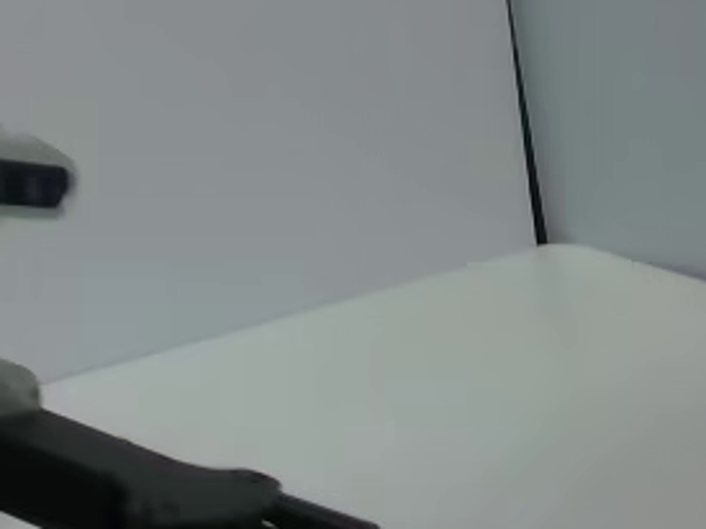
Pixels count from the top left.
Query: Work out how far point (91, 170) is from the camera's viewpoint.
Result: about 890 millimetres
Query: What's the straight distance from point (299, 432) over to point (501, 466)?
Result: about 120 millimetres
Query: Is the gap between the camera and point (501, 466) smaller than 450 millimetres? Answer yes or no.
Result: no
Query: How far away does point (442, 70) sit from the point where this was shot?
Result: about 978 millimetres
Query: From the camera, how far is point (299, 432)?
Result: about 768 millimetres
